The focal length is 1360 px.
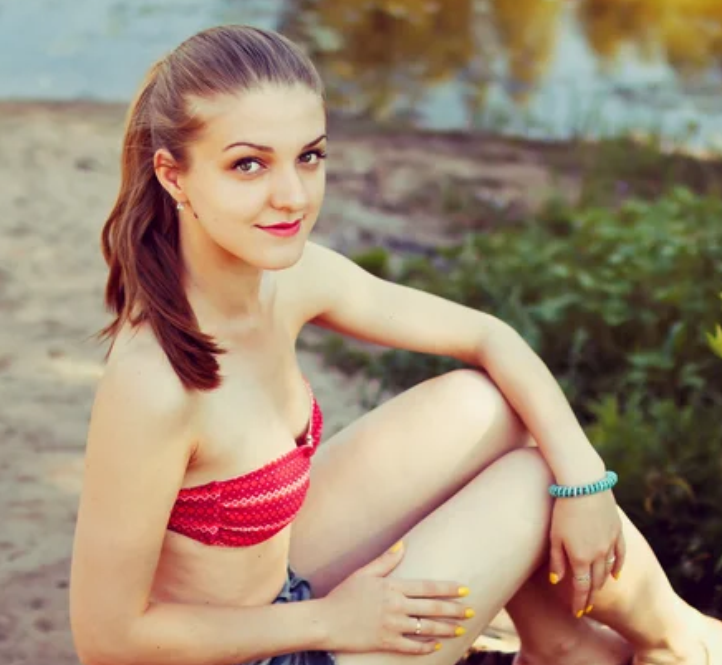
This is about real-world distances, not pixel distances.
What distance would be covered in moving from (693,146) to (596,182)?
3.83 ft

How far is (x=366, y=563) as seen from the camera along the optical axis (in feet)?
7.83

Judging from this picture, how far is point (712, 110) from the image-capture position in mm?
8448

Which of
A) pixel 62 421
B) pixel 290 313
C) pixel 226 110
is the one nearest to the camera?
pixel 226 110

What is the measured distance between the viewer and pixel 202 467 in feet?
6.50

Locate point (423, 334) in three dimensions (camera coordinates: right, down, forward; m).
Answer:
(0.11, 0.00, 2.44)

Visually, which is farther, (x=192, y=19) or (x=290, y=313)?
(x=192, y=19)

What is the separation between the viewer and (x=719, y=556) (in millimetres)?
3435

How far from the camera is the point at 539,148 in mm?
7606

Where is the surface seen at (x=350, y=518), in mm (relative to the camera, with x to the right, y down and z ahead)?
(-19, 328, 2383)

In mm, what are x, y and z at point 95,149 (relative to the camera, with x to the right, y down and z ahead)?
(-1321, -909, 6810)

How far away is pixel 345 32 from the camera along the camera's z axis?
9077mm

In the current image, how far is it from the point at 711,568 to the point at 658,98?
5619 millimetres

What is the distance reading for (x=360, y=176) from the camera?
271 inches

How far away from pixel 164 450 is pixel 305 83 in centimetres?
56

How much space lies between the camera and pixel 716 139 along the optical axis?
309 inches

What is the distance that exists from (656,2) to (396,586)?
29.3ft

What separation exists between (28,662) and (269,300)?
1.36 meters

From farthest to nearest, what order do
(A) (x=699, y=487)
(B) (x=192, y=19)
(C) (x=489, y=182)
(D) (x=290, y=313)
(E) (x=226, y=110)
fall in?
(B) (x=192, y=19) → (C) (x=489, y=182) → (A) (x=699, y=487) → (D) (x=290, y=313) → (E) (x=226, y=110)

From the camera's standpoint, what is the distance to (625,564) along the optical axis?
7.70 feet

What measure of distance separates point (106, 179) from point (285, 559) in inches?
179

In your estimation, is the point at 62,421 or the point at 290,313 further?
the point at 62,421

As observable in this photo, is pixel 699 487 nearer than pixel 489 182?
Yes
